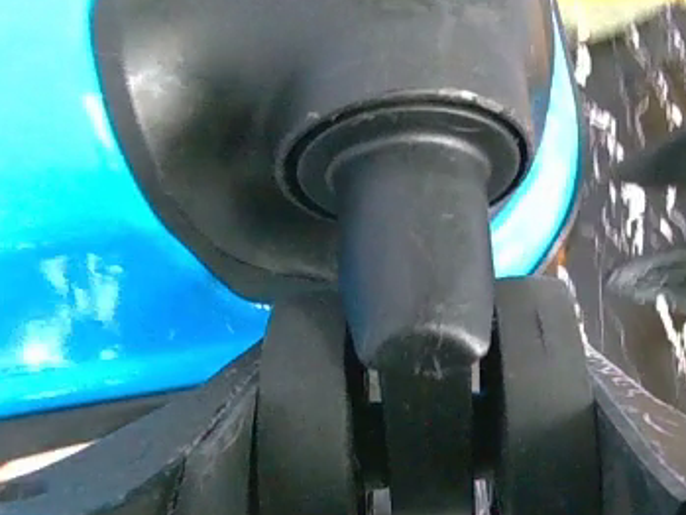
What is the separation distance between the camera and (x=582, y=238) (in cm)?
67.5

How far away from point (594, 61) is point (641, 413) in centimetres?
73.3

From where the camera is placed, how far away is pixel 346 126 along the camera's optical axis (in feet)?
0.33

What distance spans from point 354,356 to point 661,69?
2.587ft

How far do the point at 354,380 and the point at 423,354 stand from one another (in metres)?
0.02

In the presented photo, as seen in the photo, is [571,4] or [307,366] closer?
[307,366]

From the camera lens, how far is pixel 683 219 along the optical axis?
28.82 inches

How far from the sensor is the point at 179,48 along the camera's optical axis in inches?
4.47

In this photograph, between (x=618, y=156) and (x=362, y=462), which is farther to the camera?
(x=618, y=156)

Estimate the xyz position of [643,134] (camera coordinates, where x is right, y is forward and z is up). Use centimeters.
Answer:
(30.7, 75.1, 12.6)

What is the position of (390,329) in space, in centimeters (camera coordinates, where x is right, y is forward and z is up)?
(0.6, 9.5, -0.9)

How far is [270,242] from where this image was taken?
13.1 centimetres

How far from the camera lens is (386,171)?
103 mm

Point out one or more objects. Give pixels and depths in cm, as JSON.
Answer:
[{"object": "lid", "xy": [315, 6], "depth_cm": 10.8}]

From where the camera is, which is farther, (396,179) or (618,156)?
(618,156)

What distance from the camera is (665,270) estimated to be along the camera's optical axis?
14.45 inches

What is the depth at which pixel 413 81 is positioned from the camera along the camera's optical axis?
10.0 centimetres

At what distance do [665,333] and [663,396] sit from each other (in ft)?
0.20
